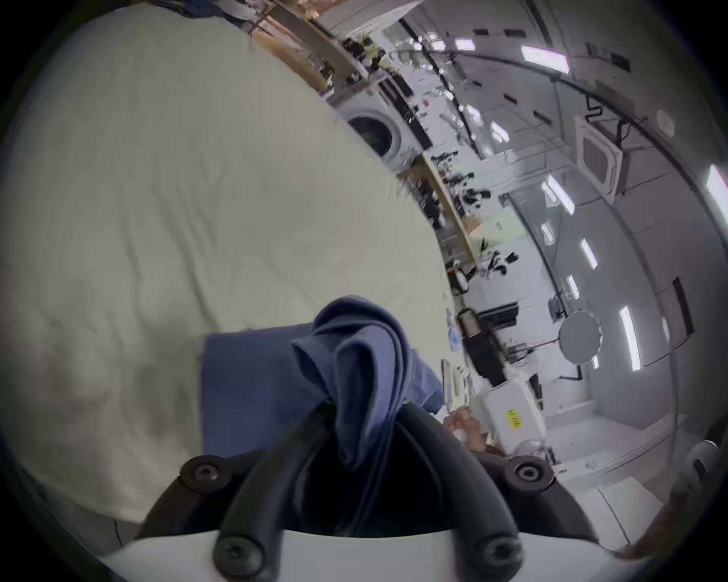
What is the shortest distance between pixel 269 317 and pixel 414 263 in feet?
1.920

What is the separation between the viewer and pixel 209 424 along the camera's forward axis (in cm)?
13.8

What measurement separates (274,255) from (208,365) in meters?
0.156

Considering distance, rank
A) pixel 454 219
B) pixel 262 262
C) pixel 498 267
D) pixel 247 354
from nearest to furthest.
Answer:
pixel 247 354
pixel 262 262
pixel 454 219
pixel 498 267

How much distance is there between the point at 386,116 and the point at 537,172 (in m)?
7.099

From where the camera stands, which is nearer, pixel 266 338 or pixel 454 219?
pixel 266 338

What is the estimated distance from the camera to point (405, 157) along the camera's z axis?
1287 mm

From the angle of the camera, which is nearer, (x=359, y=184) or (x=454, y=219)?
(x=359, y=184)

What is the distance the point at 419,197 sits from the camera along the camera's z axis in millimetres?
4617

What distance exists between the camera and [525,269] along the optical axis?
16.762 feet

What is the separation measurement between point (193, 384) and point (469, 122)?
8.905 m

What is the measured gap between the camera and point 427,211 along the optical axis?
13.760 feet

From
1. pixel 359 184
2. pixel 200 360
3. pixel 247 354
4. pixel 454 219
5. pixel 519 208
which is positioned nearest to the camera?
pixel 200 360

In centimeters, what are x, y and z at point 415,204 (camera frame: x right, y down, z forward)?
(28.0, -47.4, 109.7)

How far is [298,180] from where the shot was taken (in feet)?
1.126

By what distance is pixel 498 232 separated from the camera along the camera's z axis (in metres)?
4.522

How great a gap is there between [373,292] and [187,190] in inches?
14.46

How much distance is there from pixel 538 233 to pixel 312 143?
26.908ft

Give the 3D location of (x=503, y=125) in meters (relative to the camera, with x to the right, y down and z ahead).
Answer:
(4.892, -5.856, 5.049)

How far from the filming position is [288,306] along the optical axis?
0.850 ft

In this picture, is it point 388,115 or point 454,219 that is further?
point 454,219

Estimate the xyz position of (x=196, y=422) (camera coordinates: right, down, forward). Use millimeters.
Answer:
(-149, 116, 130)

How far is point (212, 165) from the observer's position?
201 mm
